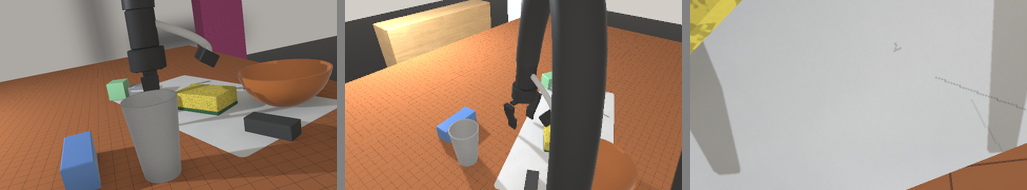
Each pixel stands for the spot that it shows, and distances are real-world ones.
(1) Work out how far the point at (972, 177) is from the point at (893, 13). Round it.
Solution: 5 centimetres
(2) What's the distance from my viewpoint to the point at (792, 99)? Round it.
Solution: 12 centimetres
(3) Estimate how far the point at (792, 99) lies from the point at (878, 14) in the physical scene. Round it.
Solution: 3 centimetres
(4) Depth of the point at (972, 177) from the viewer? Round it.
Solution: 13 centimetres
